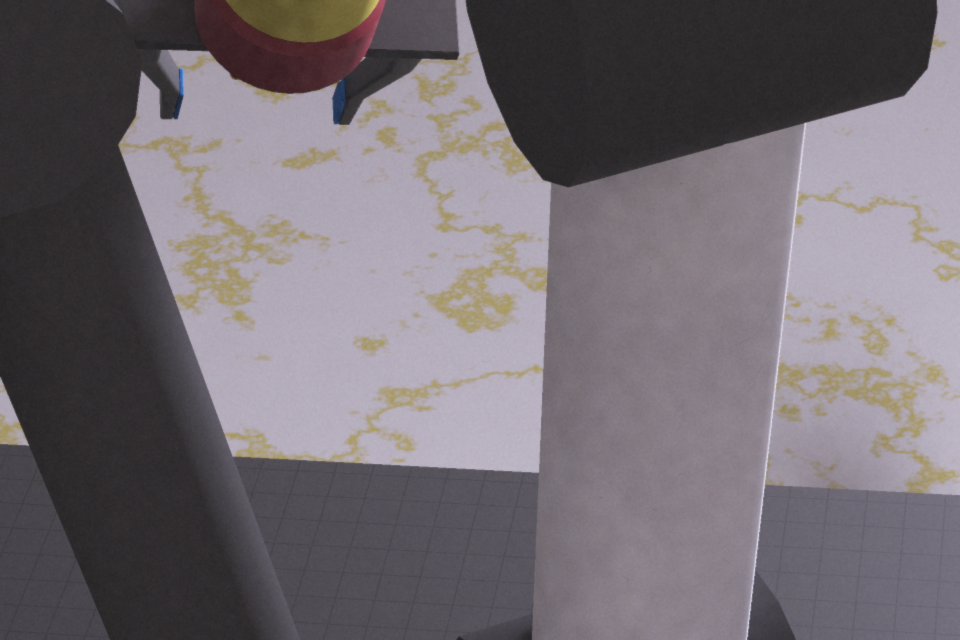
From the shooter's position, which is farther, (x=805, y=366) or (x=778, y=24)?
(x=805, y=366)

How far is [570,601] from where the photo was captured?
0.935m

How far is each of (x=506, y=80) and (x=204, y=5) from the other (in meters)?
0.367

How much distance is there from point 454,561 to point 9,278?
49.0 cm

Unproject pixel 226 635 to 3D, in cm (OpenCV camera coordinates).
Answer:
(-7.0, 8.7, 94.8)

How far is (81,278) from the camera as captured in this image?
2.838ft

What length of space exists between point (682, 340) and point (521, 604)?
0.470m

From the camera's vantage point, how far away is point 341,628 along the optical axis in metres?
1.300

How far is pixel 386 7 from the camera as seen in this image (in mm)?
1200

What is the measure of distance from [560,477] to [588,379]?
4.6 centimetres

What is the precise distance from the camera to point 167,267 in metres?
3.116

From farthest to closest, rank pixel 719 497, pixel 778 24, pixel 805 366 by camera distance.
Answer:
pixel 805 366, pixel 719 497, pixel 778 24

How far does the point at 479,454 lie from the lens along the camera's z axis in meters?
2.866

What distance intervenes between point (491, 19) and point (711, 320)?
95 millimetres

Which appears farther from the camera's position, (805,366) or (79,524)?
(805,366)

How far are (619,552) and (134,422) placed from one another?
133 millimetres

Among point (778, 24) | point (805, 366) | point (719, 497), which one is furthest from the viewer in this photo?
point (805, 366)

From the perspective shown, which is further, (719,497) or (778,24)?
(719,497)

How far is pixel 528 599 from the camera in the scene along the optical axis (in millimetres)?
1307

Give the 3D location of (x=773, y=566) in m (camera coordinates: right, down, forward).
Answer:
(0.113, 0.094, 1.315)

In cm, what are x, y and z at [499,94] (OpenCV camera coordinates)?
(0.5, -5.4, 82.1)

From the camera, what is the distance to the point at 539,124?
2.617 feet

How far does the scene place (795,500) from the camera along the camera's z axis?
1.346m
